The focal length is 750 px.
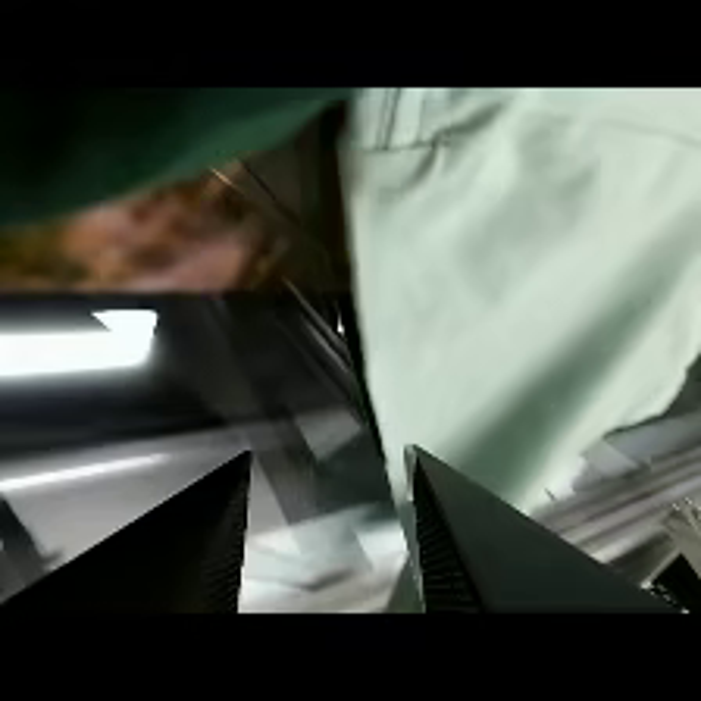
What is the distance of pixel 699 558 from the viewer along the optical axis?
0.477 meters

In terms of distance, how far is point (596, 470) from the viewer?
405 millimetres

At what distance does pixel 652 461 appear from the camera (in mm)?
460

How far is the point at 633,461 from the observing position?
1.427 ft
